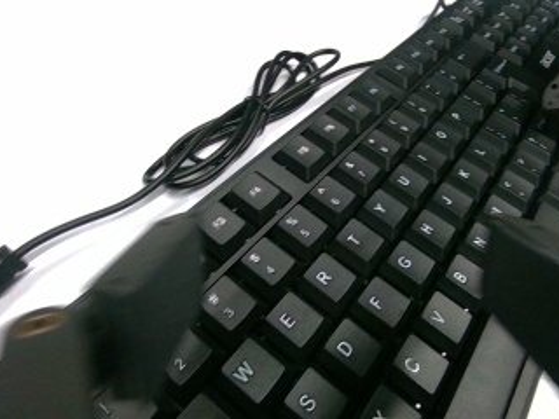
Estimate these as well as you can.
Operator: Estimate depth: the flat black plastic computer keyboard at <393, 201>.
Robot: Its depth is about 5.8 in.
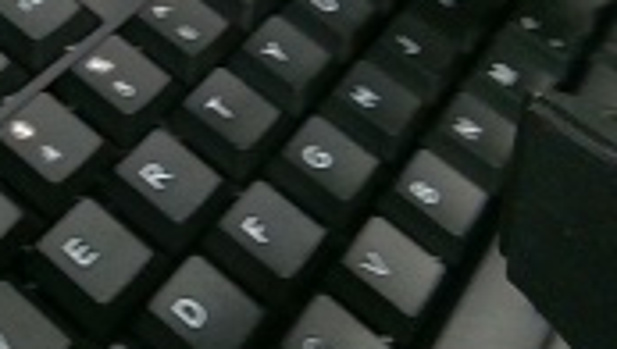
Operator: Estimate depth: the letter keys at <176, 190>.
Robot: Its depth is about 5.1 in.
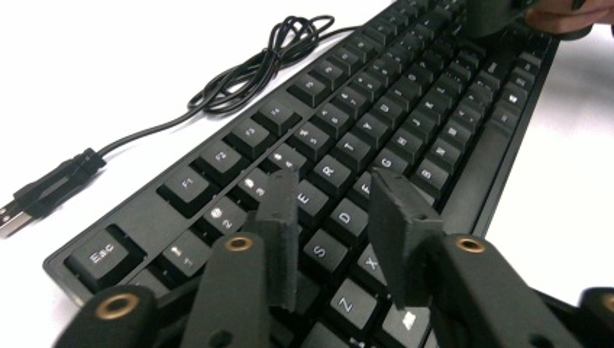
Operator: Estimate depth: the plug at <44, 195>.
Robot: Its depth is about 5.0 in.
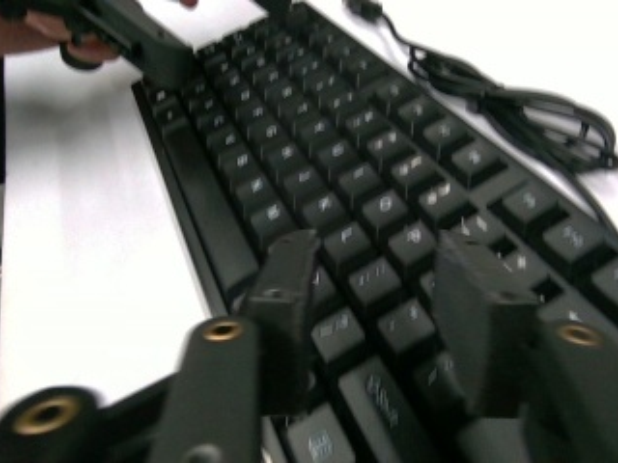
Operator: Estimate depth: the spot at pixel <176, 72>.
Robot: Its depth is about 6.7 in.
